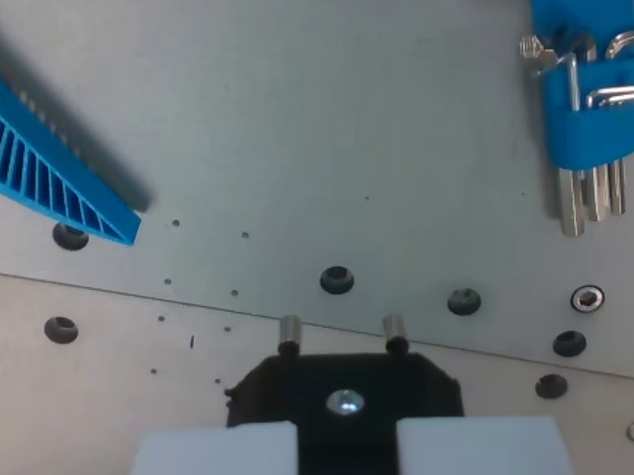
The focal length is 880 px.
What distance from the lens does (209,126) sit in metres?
0.430

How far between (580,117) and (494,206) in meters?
0.069

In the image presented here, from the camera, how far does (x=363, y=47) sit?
1.346ft

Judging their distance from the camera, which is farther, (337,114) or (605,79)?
(337,114)

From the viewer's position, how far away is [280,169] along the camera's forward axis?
44.2 cm

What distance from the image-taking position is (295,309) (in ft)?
1.584

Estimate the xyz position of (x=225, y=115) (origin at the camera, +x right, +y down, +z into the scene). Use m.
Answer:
(-0.045, -0.059, 0.427)

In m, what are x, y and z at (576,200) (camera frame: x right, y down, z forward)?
(0.128, -0.018, 0.433)

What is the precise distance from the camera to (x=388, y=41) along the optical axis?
40.9cm

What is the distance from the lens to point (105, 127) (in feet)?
1.413

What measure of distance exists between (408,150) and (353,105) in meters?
0.037

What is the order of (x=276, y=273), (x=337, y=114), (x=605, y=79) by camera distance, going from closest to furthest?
(x=605, y=79), (x=337, y=114), (x=276, y=273)

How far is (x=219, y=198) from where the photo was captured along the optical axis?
1.474 feet

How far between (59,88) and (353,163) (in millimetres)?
146

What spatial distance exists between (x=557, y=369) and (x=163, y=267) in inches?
8.96

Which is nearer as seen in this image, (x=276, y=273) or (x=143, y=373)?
(x=276, y=273)

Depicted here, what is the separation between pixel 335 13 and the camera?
0.402 m

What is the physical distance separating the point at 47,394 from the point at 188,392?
0.080 meters

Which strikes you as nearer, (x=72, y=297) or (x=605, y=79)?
(x=605, y=79)

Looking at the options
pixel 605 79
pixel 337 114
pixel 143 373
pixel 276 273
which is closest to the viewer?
pixel 605 79

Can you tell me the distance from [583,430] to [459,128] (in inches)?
8.32

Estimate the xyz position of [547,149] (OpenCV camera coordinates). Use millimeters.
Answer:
(114, -44, 435)

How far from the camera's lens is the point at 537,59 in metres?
0.367
